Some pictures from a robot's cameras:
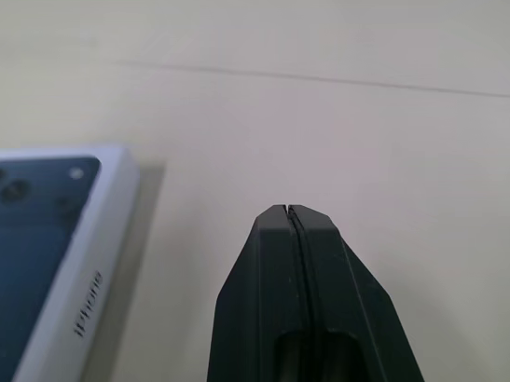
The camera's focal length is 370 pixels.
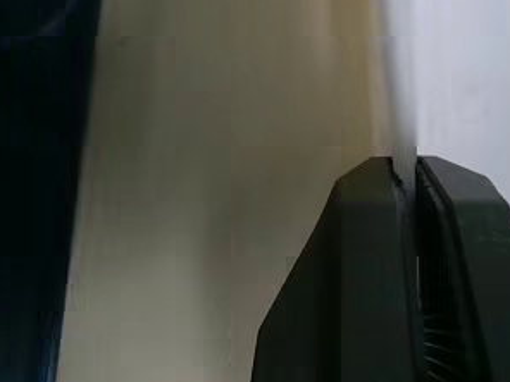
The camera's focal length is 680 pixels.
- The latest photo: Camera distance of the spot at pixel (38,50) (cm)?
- Seen from the camera, the spot at pixel (38,50) lies at a depth of 8.9 cm.
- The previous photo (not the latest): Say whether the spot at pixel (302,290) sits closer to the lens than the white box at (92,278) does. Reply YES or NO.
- YES.
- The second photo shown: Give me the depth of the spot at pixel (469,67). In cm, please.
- Along the camera's viewing axis, the spot at pixel (469,67) is 13.0 cm out.
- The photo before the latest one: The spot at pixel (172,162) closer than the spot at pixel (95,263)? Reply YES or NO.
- NO.
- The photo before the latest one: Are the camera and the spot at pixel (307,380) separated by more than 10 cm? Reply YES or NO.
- NO.
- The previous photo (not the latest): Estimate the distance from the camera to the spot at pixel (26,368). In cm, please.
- The camera is separated from the spot at pixel (26,368) by 11.9 cm.
